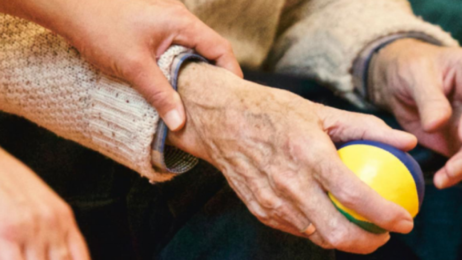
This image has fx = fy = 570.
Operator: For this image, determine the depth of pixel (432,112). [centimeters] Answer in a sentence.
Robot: Pixel (432,112) has a depth from the camera of 45.0 centimeters.
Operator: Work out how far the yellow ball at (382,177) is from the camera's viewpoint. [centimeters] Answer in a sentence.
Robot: The yellow ball at (382,177) appears at a camera distance of 36.5 centimeters.
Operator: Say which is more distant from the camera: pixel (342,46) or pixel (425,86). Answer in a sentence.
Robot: For pixel (342,46) versus pixel (425,86), the deeper object is pixel (342,46).
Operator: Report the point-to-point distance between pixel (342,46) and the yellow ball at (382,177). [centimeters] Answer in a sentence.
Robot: Going straight from pixel (342,46) to the yellow ball at (382,177) covers 21.0 centimeters.
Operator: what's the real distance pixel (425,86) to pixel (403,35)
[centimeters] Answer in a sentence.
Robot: As the crow flies, pixel (425,86) to pixel (403,35) is 7.6 centimeters.
